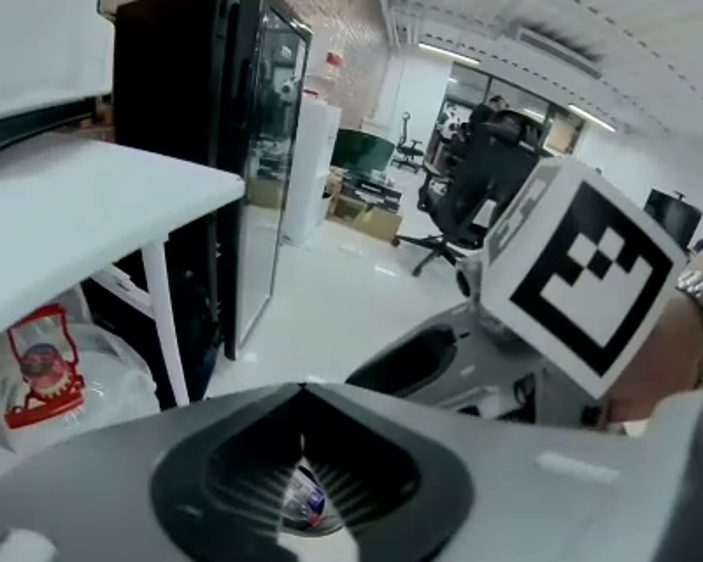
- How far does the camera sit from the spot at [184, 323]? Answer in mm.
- The camera is 584 mm from the spot at [184, 323].
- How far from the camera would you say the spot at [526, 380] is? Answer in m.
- That's 0.106 m.
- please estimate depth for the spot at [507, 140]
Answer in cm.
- The camera is 115.3 cm from the spot at [507, 140].
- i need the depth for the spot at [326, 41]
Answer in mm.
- Somewhere near 1047 mm.
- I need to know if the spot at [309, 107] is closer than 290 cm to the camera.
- Yes.
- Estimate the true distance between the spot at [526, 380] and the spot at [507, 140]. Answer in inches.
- About 57.0 in.
